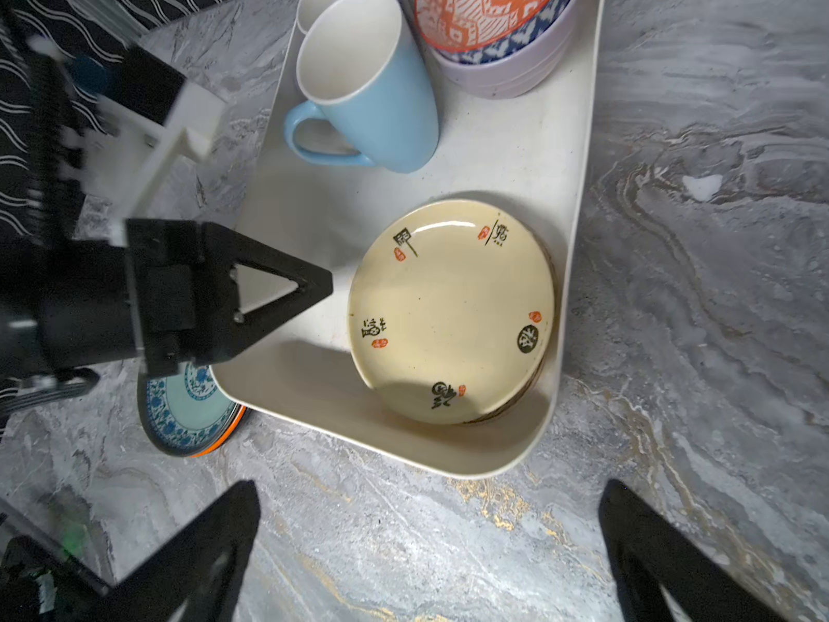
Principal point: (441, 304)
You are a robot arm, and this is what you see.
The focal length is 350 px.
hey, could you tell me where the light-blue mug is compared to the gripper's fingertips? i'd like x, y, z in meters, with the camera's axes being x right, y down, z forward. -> (-0.025, -0.171, 0.162)
